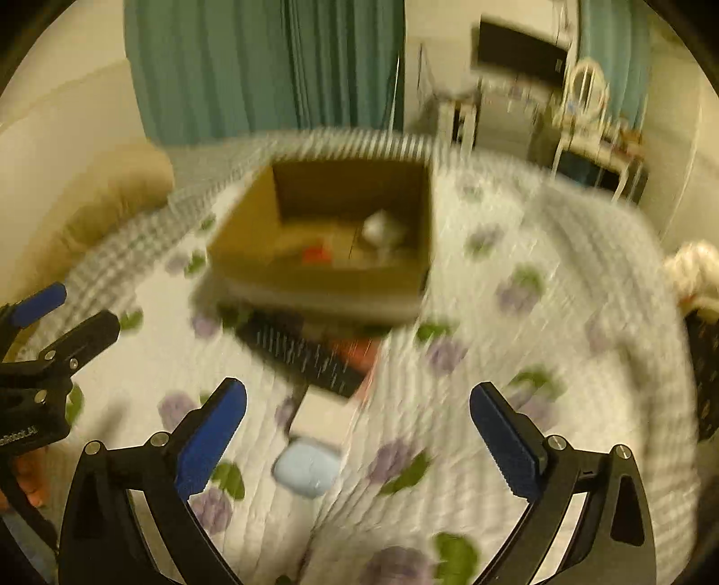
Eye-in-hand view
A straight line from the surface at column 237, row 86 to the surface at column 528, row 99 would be 210.4 centimetres long.
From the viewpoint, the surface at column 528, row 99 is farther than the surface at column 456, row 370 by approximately 118.1 centimetres.
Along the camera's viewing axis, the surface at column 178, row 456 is 5.5 centimetres out.
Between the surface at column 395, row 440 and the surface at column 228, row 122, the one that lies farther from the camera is the surface at column 228, row 122.
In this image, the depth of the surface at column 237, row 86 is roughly 116.0 centimetres.
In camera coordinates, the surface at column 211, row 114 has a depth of 107.9 centimetres.
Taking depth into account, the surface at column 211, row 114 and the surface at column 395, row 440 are 163.8 centimetres apart.
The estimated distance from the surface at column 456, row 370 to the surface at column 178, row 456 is 24.6 centimetres.
